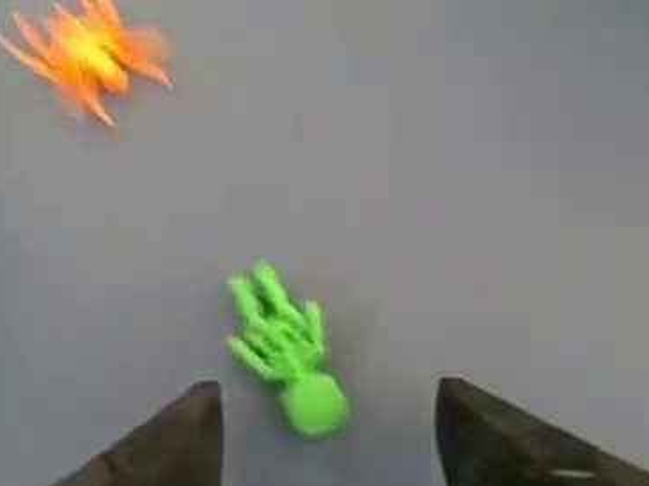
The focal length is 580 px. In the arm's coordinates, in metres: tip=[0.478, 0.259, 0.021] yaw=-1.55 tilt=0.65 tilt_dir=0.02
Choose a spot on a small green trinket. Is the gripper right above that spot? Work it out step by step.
Small green trinket: pixel (284, 348)
Going straight down, the gripper lands at: (326, 417)
Offset right in the picture ≈ -0.008 m
Offset up in the picture ≈ 0.014 m
Picture right, in the arm's axes = (cos(yaw), sin(yaw)) = (cos(-1.55), sin(-1.55)) = (0.021, -1.000)
Picture up, in the arm's axes = (-sin(yaw), cos(yaw)) = (1.000, 0.021)
Move = offset right × picture right + offset up × picture up = -0.008 × (0.021, -1.000) + 0.014 × (1.000, 0.021) = (0.014, 0.008) m
Goal = tip + move = (0.478, 0.259) + (0.014, 0.008) = (0.492, 0.267) m
Length of the move = √(0.014² + 0.008²) = 0.016 m
Lined up (within 0.02 m)? 0.016 < 0.02, so yes
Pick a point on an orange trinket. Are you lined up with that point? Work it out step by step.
Orange trinket: pixel (89, 48)
Going straight down, the gripper lands at: (326, 417)
Offset right in the picture ≈ -0.054 m
Offset up in the picture ≈ 0.086 m
Picture right, in the arm's axes = (cos(yaw), sin(yaw)) = (cos(-1.55), sin(-1.55)) = (0.021, -1.000)
Picture up, in the arm's axes = (-sin(yaw), cos(yaw)) = (1.000, 0.021)
Move = offset right × picture right + offset up × picture up = -0.054 × (0.021, -1.000) + 0.086 × (1.000, 0.021) = (0.085, 0.056) m
Goal = tip + move = (0.478, 0.259) + (0.085, 0.056) = (0.563, 0.315) m
Length of the move = √(0.085² + 0.056²) = 0.102 m
Lined up (within 0.02 m)? 0.102 ≥ 0.02, so no
